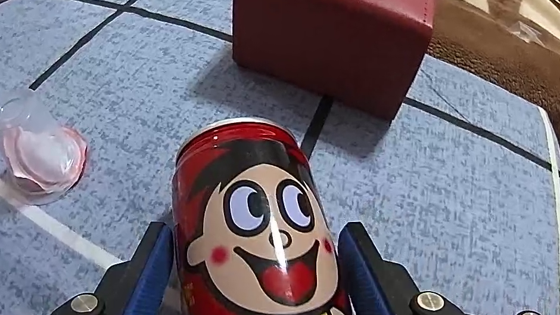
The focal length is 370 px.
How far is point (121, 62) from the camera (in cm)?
21.3
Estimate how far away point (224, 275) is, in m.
0.091
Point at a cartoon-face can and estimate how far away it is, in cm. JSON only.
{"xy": [267, 263], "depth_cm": 9.1}
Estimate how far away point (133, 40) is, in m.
0.227
